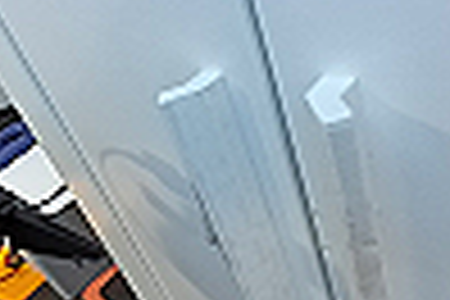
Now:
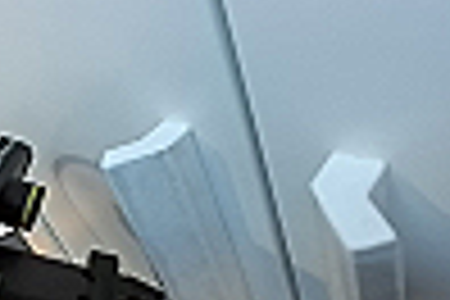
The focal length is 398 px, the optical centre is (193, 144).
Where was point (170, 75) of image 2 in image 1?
[206, 31]
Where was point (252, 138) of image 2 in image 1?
[266, 70]
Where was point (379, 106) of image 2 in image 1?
[347, 36]
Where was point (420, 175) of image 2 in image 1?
[378, 83]
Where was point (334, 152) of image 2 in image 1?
[324, 75]
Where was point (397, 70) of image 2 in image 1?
[355, 8]
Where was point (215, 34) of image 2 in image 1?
out of view
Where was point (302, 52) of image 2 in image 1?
[296, 3]
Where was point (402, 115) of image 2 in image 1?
[362, 40]
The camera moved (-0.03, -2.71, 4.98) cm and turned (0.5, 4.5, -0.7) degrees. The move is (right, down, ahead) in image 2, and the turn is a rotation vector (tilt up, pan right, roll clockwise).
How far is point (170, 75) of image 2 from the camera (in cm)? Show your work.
Same point in image 1: (206, 31)
Lens distortion: small
Without the rotation = (206, 31) rotated by (-0.5, -4.5, 0.7) degrees = (176, 35)
Parallax in y = 35 - 75 = -40 px
Pixels from centre = 35 - 144 = -109 px
Depth = (focal length * move down - pixels from centre * move ahead) / parallax = (398 * (-2.71) - (-109) * 4.98) / (-40) = (-1078.58 - (-542.82)) / (-40) = -535.76 / (-40) = 13.4 cm
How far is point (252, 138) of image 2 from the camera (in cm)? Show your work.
Same point in image 1: (266, 70)
Lens distortion: small
Without the rotation = (266, 70) rotated by (-0.5, -4.5, 0.7) degrees = (235, 75)
Parallax in y = 75 - 138 = -63 px
Pixels from centre = 75 - 144 = -69 px
Depth = (focal length * move down - pixels from centre * move ahead) / parallax = (398 * (-2.71) - (-69) * 4.98) / (-63) = (-1078.58 - (-343.62)) / (-63) = -734.96 / (-63) = 11.7 cm
